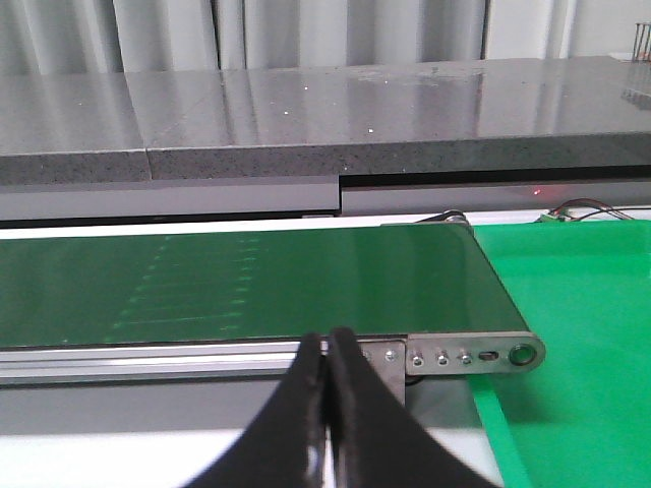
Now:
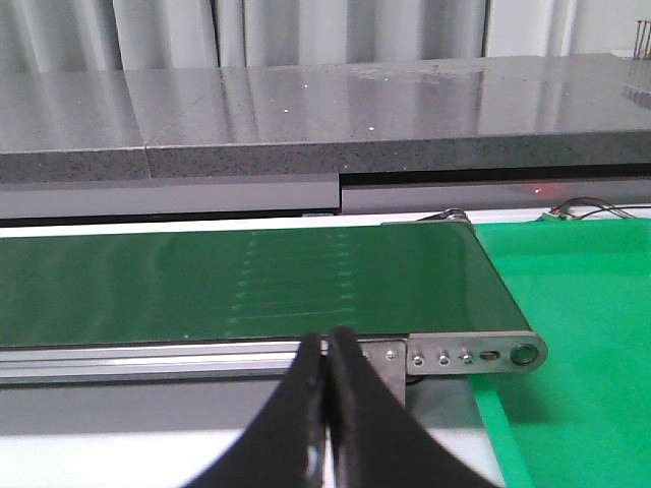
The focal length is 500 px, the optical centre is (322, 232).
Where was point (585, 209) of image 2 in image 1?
[583, 211]
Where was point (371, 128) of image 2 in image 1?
[371, 130]
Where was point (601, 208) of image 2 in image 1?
[600, 210]
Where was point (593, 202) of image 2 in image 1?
[591, 204]
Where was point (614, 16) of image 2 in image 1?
[613, 19]
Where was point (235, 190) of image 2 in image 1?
[235, 192]
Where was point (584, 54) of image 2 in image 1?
[583, 56]
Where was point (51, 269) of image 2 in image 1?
[53, 271]
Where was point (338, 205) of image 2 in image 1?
[338, 207]
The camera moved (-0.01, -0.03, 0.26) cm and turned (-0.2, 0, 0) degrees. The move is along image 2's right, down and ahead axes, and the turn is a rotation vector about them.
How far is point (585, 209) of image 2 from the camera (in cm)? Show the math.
Same point in image 1: (583, 211)
Lens distortion: small
Without the rotation = (583, 211) rotated by (0.2, 0, 0) degrees = (583, 209)
Parallax in x = 583 − 585 = -2 px, too small to triangulate
Estimated depth ≈ 58.7 cm
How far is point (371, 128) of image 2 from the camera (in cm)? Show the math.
Same point in image 1: (371, 130)
Lens distortion: small
Without the rotation = (371, 130) rotated by (0.2, 0, 0) degrees = (371, 128)
Parallax in x = 371 − 371 = 0 px, too small to triangulate
Estimated depth ≈ 61.8 cm
